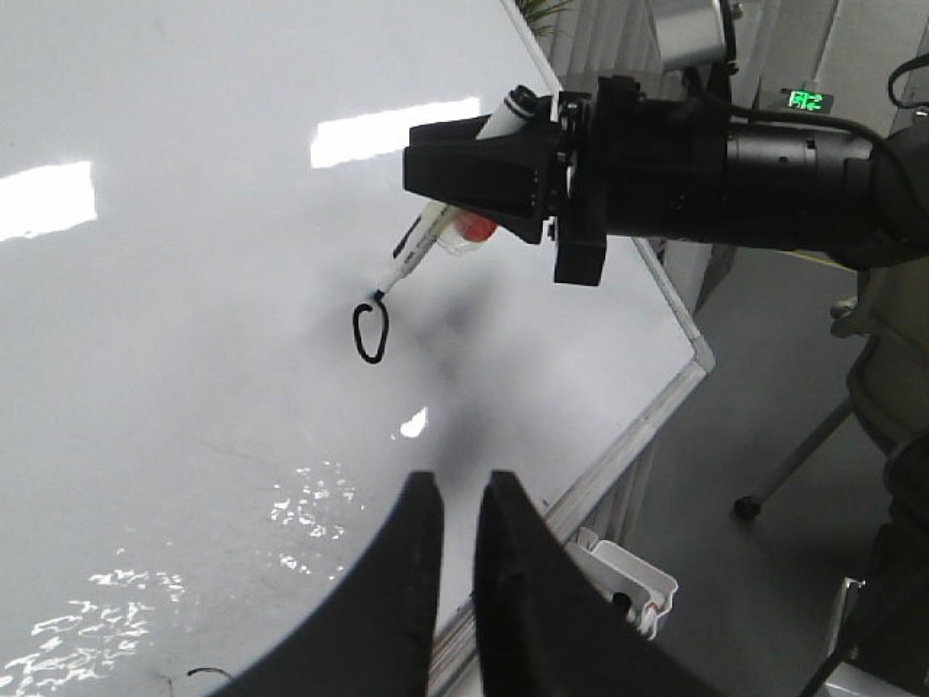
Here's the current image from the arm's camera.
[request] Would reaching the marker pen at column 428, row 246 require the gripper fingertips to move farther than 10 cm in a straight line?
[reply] yes
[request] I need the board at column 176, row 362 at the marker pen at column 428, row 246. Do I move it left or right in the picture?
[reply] right
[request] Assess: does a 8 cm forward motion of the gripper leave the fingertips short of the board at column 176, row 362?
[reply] yes
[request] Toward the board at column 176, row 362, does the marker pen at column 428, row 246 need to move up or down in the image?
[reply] down
